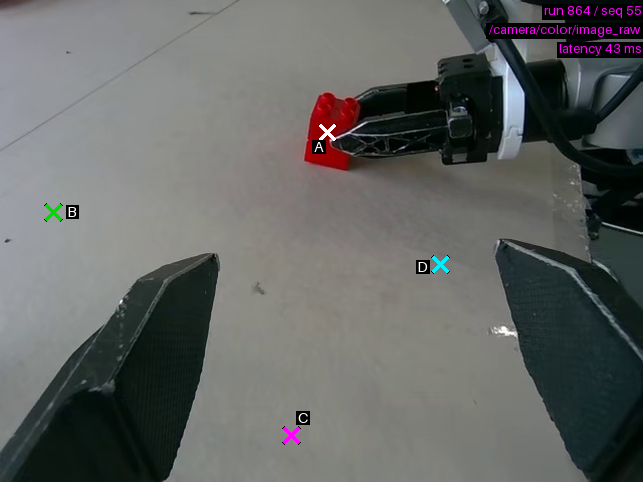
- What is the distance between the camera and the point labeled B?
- around 23.2 cm
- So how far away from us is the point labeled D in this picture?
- around 22.8 cm
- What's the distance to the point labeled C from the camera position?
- around 16.0 cm
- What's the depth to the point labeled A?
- around 26.6 cm
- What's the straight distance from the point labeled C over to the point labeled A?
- around 18.7 cm
